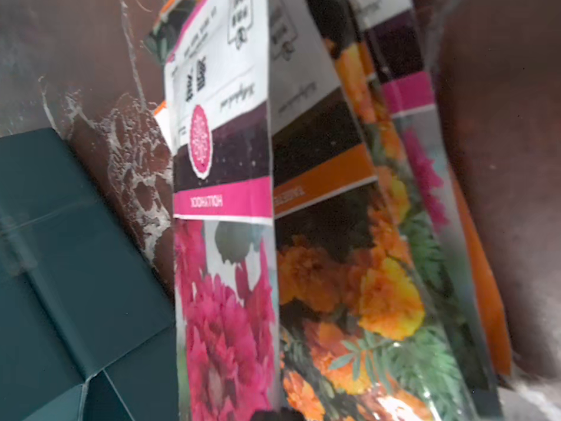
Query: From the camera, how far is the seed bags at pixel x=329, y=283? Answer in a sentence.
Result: That's 14.9 cm.
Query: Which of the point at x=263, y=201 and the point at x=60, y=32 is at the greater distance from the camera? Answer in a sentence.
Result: The point at x=60, y=32 sits farther back.
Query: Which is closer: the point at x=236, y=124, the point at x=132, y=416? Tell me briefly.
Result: Should be the point at x=236, y=124.
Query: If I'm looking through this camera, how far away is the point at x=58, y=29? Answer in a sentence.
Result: It's 29.3 cm away.
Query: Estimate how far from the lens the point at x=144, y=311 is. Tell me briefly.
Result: 28.7 cm or so.
